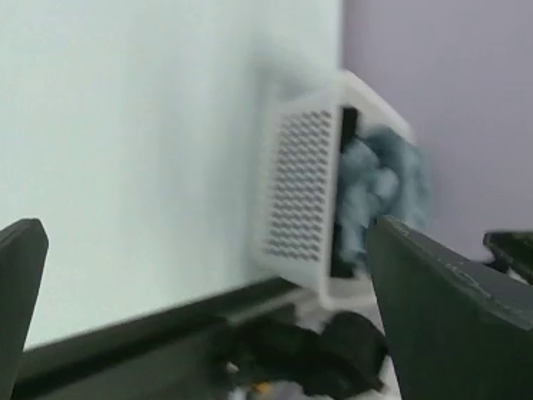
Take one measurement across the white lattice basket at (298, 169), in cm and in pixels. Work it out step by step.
True span: about 25.4 cm
Edge pixels: (302, 286), (355, 74)
Span in pixels = sqrt((355 - 302)^2 + (286 - 74)^2) = 219 px
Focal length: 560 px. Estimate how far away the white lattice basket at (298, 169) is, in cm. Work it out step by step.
Distance from the camera = focal length * true span / span in pixels = 560 * 25.4 / 219 = 64.9 cm
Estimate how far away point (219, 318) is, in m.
0.62
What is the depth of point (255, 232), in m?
0.67
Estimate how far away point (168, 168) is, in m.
0.53
